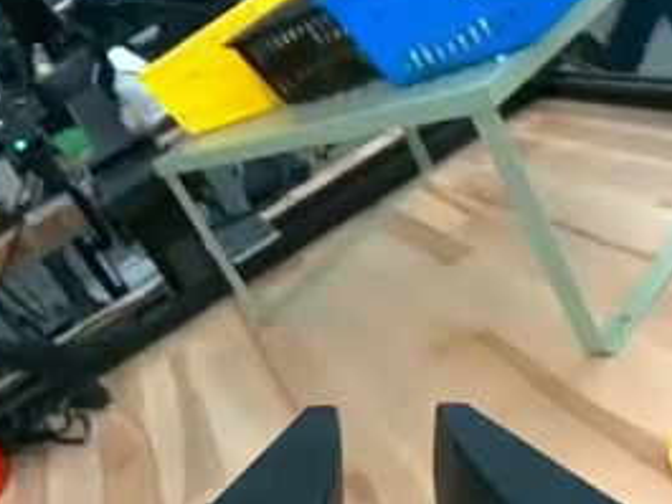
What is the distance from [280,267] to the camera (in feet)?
2.943

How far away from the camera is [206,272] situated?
0.828m

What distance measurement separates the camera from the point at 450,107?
40.3 centimetres

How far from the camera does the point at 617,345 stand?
493mm

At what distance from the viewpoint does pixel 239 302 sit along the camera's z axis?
2.736 feet

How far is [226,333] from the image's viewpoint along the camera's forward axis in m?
0.794
